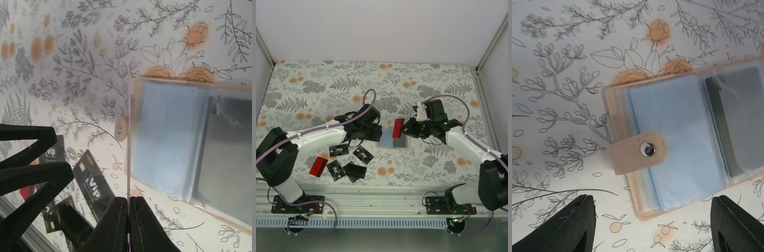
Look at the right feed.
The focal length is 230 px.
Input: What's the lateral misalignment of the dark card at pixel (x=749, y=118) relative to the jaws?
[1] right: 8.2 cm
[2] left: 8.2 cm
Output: [1]
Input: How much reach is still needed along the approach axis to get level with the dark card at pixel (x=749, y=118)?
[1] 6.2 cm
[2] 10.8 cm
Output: [2]
